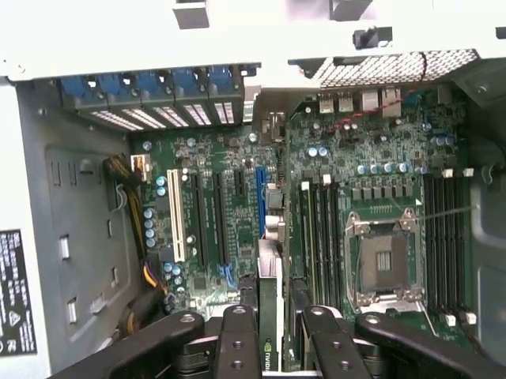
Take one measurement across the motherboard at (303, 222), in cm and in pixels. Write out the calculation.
Real size ≈ 31.5 cm
Edges: (145, 230), (467, 215)
Apparent size = sqrt((467 - 145)^2 + (230 - 215)^2) = 322 px
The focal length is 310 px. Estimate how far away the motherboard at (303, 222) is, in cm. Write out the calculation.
Distance = focal length * real size / apparent size = 310 * 31.5 / 322 = 30.3 cm
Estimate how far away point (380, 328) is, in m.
0.095
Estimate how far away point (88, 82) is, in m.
0.178
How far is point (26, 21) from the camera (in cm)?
29.7
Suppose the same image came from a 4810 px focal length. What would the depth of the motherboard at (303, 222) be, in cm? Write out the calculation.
Distance = focal length * real size / apparent size = 4810 * 31.5 / 322 = 470.5 cm
